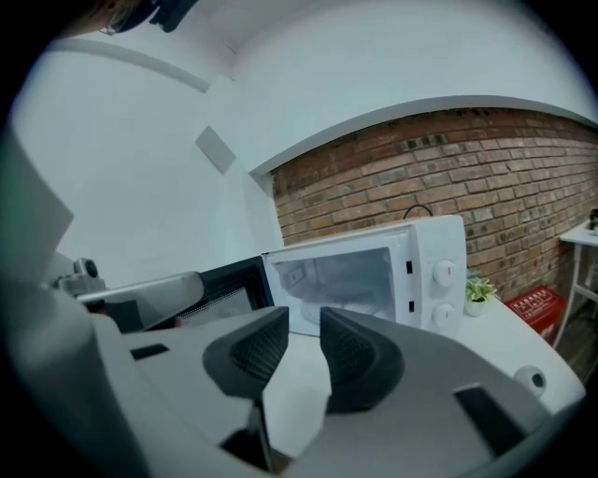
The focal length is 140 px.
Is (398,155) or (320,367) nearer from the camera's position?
(320,367)

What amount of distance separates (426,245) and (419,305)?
0.11m

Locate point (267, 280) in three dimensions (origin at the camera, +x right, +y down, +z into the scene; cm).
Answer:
(-9.0, 11.2, 35.8)

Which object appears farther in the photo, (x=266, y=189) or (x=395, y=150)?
(x=266, y=189)

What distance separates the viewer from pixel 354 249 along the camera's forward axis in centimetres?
25.7

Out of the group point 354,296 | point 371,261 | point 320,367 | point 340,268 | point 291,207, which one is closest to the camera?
point 320,367

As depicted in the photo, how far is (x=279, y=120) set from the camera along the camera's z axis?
0.53 metres

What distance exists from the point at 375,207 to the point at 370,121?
0.35 m

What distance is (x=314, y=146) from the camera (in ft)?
1.84

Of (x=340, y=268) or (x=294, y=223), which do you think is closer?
(x=340, y=268)

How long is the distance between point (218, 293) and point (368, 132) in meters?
0.79

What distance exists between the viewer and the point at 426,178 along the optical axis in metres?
0.43

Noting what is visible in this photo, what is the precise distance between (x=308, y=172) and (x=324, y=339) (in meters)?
0.70

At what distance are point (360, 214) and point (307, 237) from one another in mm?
273

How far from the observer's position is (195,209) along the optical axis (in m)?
0.53

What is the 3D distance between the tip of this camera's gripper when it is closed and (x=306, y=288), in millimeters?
442

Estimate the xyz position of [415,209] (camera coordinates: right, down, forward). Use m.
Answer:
(0.449, -0.113, 0.465)

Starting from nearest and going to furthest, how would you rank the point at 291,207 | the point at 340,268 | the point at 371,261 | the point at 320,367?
the point at 320,367 → the point at 371,261 → the point at 340,268 → the point at 291,207

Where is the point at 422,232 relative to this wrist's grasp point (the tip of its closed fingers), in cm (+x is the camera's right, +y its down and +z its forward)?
(18.6, -6.1, 6.5)

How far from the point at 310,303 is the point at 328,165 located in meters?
0.59

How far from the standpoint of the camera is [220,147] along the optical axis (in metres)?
0.57

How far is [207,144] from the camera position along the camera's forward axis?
21.83 inches

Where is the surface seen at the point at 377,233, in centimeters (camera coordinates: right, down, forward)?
(13.5, -0.7, 23.3)

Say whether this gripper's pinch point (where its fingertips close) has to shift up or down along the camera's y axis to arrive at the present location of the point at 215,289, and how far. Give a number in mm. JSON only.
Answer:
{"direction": "down", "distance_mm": 48}

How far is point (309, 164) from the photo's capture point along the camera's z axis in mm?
654

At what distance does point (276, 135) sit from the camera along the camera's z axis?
0.55 metres

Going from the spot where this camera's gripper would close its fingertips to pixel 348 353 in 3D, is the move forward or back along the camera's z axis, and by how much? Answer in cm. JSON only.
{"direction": "back", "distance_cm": 3.6}
